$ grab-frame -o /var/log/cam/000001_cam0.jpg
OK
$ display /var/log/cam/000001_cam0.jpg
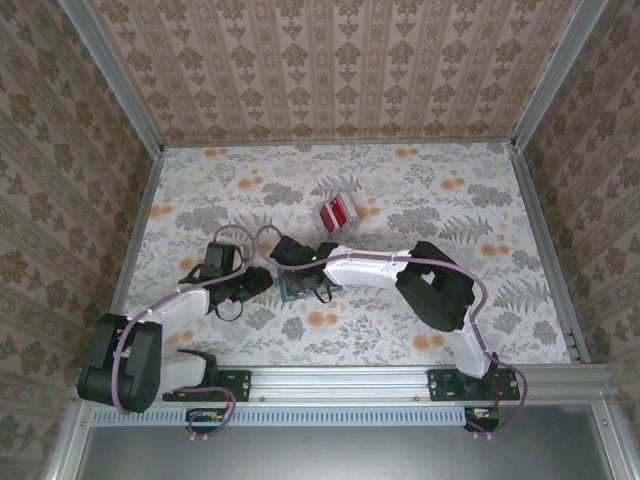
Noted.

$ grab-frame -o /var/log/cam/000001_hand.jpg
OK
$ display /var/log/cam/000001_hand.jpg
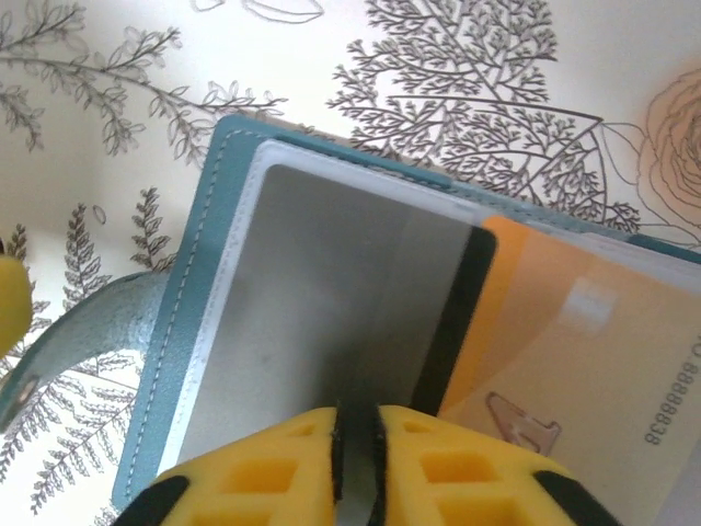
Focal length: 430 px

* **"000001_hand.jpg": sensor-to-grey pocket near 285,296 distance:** 9.9 cm
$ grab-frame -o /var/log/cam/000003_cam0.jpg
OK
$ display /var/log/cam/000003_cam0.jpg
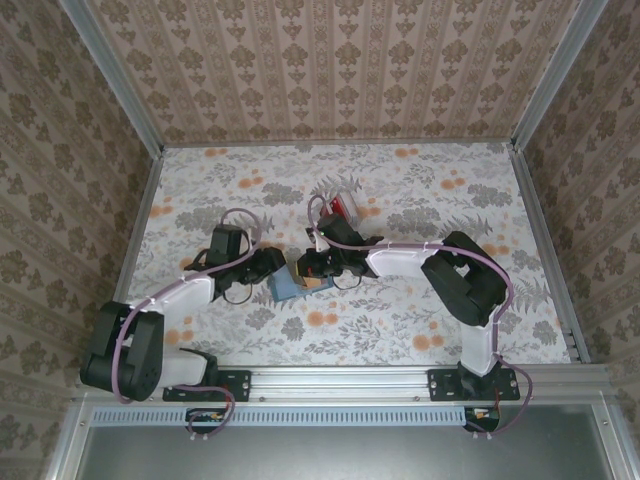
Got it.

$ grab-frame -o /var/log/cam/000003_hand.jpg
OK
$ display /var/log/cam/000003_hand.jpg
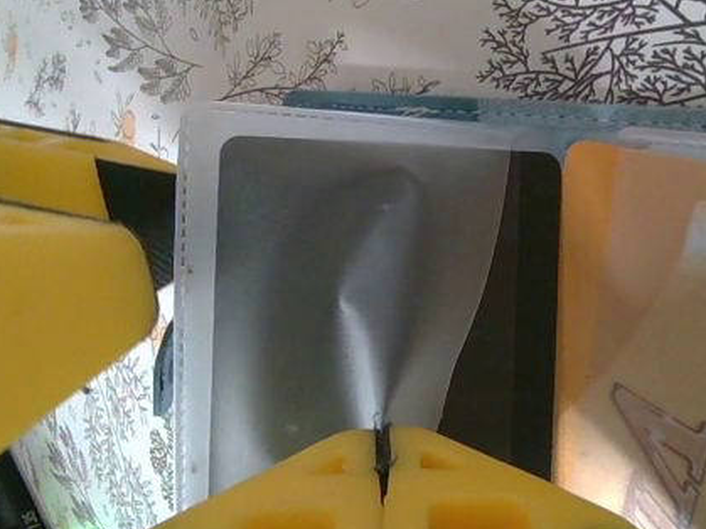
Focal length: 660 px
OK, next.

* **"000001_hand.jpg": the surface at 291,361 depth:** 10.0 cm
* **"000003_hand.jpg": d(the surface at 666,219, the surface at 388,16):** 8.5 cm
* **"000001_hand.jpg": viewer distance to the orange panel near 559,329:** 8.5 cm
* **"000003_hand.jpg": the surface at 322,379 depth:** 10.4 cm
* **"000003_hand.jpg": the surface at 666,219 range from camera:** 8.7 cm
